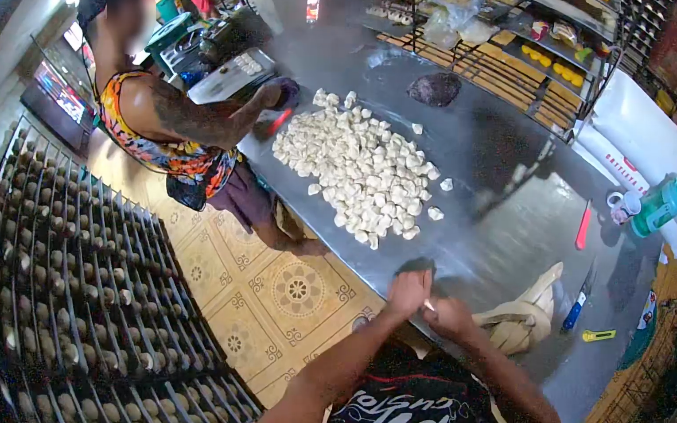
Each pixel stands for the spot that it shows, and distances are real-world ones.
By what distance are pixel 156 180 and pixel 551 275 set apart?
2778mm

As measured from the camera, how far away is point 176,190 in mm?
828

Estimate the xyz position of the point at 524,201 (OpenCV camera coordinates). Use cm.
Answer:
(53.3, -2.2, 65.1)

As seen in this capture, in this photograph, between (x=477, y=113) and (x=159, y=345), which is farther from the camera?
(x=159, y=345)

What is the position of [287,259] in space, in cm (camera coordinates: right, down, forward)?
(-31.1, 28.6, 160.9)

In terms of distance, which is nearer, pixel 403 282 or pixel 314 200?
pixel 403 282

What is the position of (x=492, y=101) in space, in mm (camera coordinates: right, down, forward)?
(540, -389, 796)

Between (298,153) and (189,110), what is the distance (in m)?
0.389

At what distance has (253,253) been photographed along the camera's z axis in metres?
1.654

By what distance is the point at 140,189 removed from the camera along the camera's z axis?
6.810 feet

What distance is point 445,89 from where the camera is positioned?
818 millimetres

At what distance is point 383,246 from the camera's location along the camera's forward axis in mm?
720

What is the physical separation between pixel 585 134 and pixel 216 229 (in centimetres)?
209.5

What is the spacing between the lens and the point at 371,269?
715 mm

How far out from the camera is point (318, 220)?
2.579ft

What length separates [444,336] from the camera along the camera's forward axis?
0.464 metres

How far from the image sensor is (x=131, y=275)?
3.666ft

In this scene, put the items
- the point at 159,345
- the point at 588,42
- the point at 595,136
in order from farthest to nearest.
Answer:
the point at 159,345, the point at 595,136, the point at 588,42

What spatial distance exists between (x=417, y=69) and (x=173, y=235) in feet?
6.450

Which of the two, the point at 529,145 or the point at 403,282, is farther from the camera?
the point at 529,145

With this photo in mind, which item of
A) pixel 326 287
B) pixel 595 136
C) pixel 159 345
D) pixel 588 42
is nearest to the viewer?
pixel 588 42

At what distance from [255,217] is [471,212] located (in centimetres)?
76.7

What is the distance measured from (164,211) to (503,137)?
235.7 centimetres
